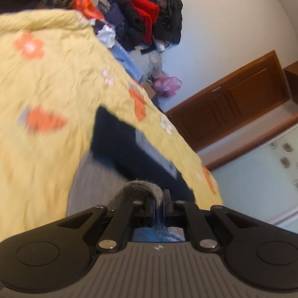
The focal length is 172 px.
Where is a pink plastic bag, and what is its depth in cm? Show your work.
Location: (166, 85)
Edges: (151, 84), (179, 88)
Apparent span = √((179 - 151)² + (88 - 84)²) = 28 px
Actual span ≈ 34.8 cm
Distance = focal length · actual span / apparent span = 172 · 34.8 / 28 = 213.8 cm
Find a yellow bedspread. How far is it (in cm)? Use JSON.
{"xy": [34, 86], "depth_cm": 24.2}
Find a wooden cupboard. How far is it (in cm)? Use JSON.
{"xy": [234, 96], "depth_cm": 230.0}
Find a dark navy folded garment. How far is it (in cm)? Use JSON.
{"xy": [115, 142], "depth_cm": 35.8}
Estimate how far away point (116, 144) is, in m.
0.36
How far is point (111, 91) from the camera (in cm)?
46.8
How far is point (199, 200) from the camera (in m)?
0.67
